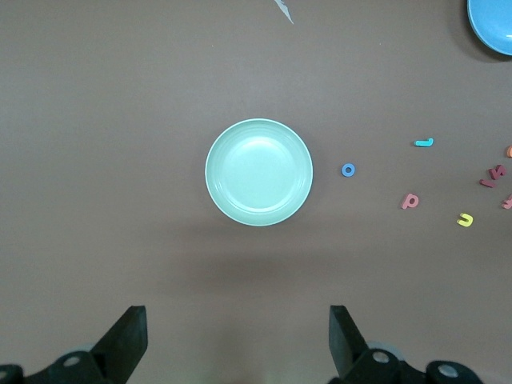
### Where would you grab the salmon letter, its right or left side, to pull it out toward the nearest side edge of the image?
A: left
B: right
B

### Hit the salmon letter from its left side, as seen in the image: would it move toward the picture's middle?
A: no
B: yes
A

